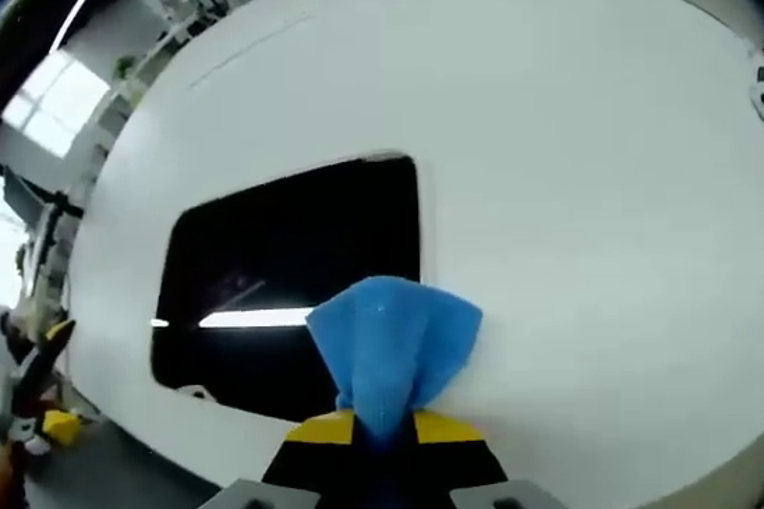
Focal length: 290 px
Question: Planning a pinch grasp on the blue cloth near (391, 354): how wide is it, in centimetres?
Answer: about 5.7 centimetres

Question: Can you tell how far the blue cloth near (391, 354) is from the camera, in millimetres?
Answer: about 99 millimetres

